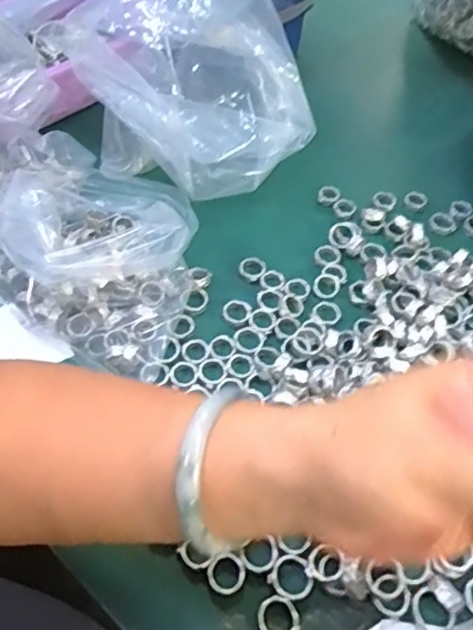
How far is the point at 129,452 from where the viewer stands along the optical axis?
252 mm

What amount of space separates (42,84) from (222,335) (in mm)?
252

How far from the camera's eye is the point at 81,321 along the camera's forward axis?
445 mm

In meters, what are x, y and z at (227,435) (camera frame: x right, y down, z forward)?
(-0.004, 0.048, 0.239)

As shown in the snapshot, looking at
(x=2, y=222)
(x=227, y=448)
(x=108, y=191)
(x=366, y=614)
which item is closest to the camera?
(x=227, y=448)

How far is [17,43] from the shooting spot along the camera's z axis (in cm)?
43.9

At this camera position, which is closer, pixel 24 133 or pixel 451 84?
pixel 24 133

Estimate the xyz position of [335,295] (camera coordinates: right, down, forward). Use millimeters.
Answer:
(83, -18, 484)

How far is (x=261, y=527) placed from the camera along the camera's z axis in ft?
0.776

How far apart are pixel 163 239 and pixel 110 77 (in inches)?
6.47

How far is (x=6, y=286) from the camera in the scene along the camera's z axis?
0.465 m

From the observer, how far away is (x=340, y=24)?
0.758 meters

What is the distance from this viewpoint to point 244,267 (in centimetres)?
49.4

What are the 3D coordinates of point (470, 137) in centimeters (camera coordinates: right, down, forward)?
(27.8, -21.2, 66.5)

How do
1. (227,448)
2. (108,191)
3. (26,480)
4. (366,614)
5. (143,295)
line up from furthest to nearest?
1. (108,191)
2. (143,295)
3. (366,614)
4. (26,480)
5. (227,448)

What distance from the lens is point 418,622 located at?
35.2cm

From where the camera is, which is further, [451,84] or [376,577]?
[451,84]

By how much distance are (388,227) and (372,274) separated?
68mm

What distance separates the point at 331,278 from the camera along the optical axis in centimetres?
48.7

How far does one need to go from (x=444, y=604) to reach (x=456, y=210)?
0.347 metres

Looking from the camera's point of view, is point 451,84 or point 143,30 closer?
point 143,30

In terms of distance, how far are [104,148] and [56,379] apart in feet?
1.175
